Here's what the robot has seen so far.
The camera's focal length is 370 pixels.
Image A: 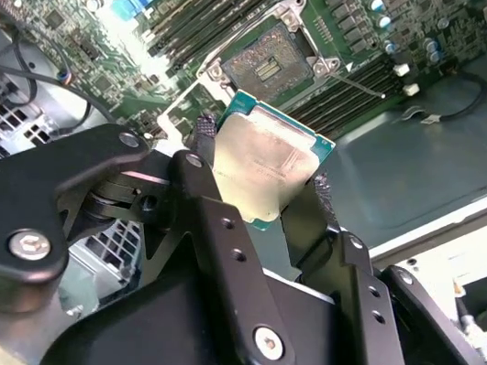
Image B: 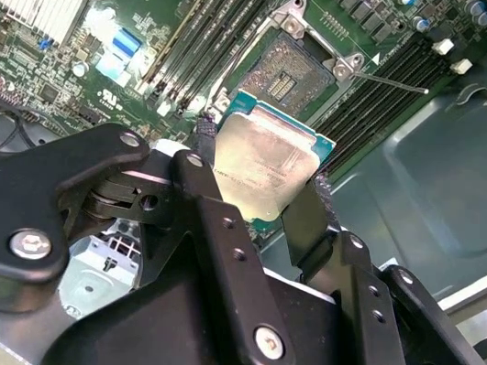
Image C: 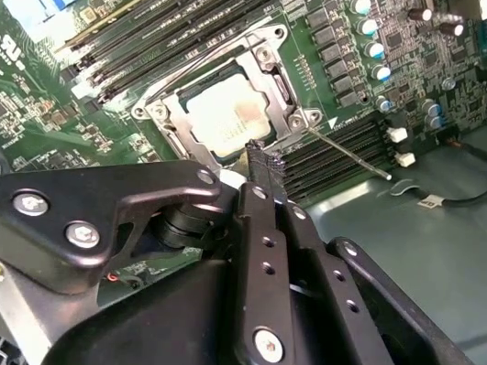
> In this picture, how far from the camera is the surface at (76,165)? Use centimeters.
Approximately 23.4 centimeters.
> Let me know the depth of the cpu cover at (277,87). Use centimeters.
Approximately 21.5 centimeters.
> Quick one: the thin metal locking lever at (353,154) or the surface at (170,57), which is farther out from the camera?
The thin metal locking lever at (353,154).
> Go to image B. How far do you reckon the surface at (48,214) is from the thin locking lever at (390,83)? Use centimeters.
Approximately 25.1 centimeters.
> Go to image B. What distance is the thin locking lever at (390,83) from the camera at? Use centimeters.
Approximately 26.1 centimeters.
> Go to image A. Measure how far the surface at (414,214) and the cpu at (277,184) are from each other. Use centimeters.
Approximately 12.2 centimeters.
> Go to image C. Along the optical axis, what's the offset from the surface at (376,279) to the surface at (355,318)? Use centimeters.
Approximately -2.8 centimeters.
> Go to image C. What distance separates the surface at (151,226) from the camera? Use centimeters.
Approximately 10.8 centimeters.
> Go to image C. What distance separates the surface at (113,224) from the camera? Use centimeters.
Approximately 7.7 centimeters.
